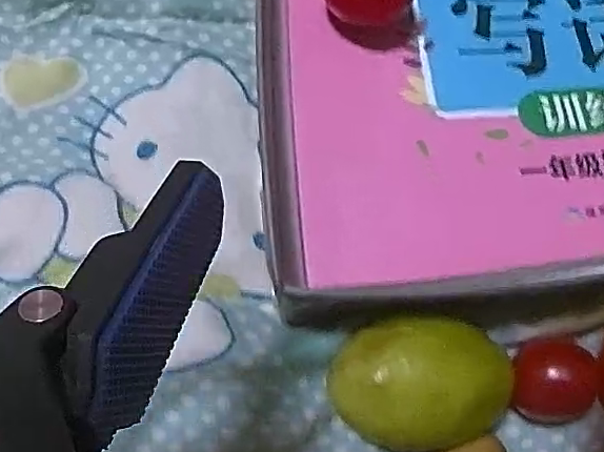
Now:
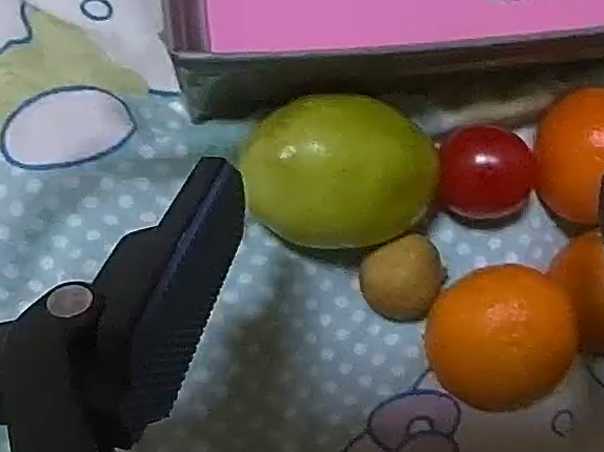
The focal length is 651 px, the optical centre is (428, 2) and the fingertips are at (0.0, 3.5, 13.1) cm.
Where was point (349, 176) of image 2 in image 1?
[436, 399]
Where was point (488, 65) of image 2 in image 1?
[566, 286]
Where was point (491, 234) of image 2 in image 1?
[555, 431]
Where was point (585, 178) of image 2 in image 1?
out of view
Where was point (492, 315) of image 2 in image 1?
out of view
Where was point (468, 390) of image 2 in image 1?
out of view
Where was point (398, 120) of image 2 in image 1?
[478, 337]
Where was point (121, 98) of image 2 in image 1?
[217, 304]
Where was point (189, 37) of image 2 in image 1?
[291, 270]
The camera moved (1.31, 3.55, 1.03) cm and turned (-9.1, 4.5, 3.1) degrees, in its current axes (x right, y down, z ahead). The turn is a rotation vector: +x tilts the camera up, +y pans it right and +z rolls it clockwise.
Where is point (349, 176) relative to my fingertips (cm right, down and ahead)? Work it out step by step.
Same point in image 1: (436, 399)
Lens distortion: too large to triangulate
Estimated depth ≈ 14.4 cm
Right of the camera ≈ -1.8 cm
Down from the camera ≈ 4.0 cm
Offset = (right, down, depth) - fingertips = (-1.8, 4.0, 14.4) - (0.0, 3.5, 13.1) = (-1.8, 0.5, 1.3) cm
Is that point where the fingertips would close? maybe
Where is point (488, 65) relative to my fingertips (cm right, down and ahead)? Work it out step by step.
Same point in image 1: (566, 286)
Lens distortion: too large to triangulate
Estimated depth ≈ 17.6 cm
Right of the camera = (x - centre x) · depth / focal length = (488 - 428) · 17.6 / 651 = 1.6 cm
Down from the camera = (y - centre y) · depth / focal length = (65 - 2) · 17.6 / 651 = 1.7 cm
Offset = (right, down, depth) - fingertips = (1.6, 1.7, 17.6) - (0.0, 3.5, 13.1) = (1.6, -1.8, 4.5) cm
Is that point where the fingertips would close? no
